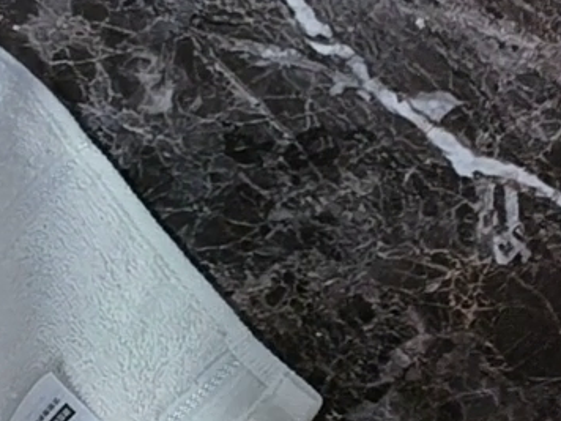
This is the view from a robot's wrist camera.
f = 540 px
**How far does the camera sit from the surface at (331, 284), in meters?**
0.138 m

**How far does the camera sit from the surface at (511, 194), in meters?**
0.137 m

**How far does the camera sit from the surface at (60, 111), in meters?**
0.143 m

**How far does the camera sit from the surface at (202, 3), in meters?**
0.148 m

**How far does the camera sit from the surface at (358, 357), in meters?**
0.135 m

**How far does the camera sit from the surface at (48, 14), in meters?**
0.151 m

